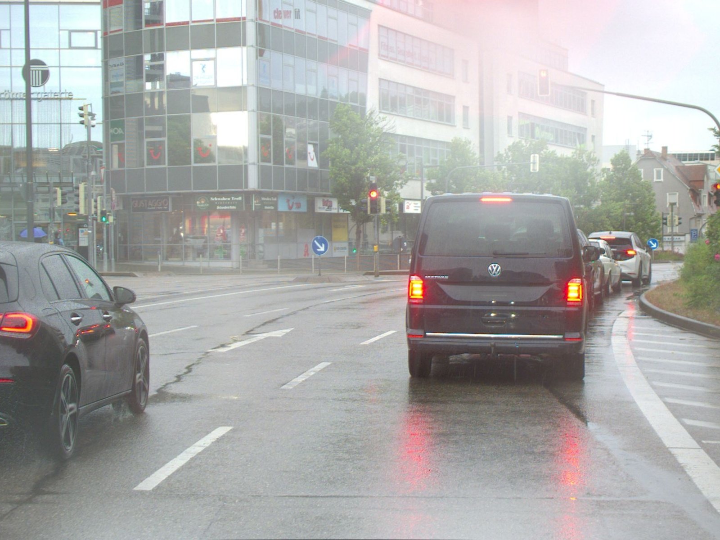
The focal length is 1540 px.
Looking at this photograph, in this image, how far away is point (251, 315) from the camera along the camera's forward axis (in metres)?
26.9

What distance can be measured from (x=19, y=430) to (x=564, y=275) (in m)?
7.50

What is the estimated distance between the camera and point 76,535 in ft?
25.3

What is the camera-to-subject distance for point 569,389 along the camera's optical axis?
50.1ft

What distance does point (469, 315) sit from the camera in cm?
1540

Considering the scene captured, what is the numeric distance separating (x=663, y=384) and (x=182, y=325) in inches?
401

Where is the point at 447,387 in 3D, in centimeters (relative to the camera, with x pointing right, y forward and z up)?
(88, 1556, -117)

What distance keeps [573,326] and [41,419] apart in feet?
24.0

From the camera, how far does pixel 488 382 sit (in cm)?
1555

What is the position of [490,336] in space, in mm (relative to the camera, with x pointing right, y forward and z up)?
(1303, 15447, -663)

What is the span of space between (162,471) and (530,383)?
6318 millimetres

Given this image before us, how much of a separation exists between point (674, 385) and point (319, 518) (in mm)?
8086

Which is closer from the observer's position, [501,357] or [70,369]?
[70,369]

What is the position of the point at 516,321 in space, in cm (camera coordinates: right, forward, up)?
(157, 1542, -51)

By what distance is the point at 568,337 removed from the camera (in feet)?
50.5

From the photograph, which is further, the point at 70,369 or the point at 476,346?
the point at 476,346

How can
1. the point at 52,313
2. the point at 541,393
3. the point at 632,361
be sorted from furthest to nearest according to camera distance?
the point at 632,361 > the point at 541,393 > the point at 52,313

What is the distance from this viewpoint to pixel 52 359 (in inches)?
368

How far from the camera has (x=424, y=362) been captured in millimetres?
15672

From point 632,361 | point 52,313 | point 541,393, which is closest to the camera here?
point 52,313

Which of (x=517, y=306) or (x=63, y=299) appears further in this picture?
(x=517, y=306)

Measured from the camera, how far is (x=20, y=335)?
9291mm

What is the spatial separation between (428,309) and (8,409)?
7.02 m
